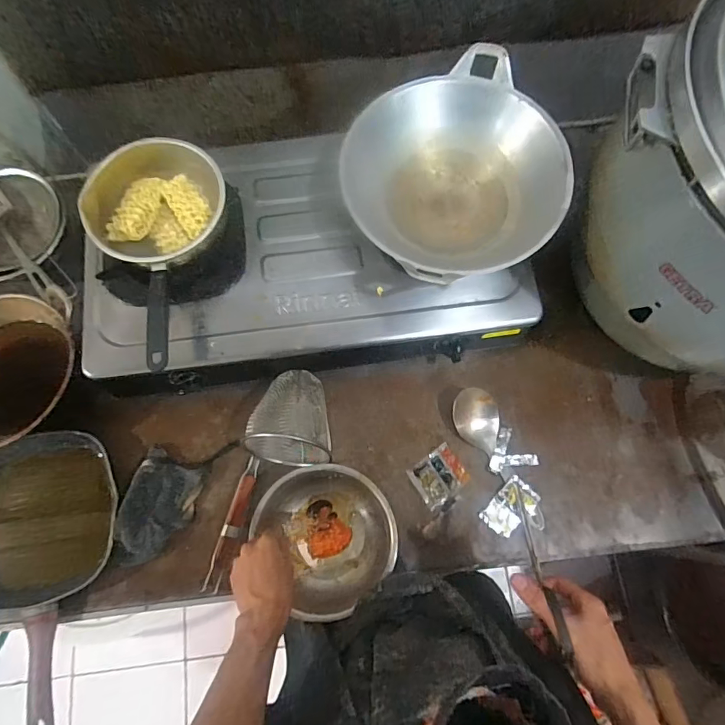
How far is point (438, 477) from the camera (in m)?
0.73
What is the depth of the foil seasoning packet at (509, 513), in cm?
71.8
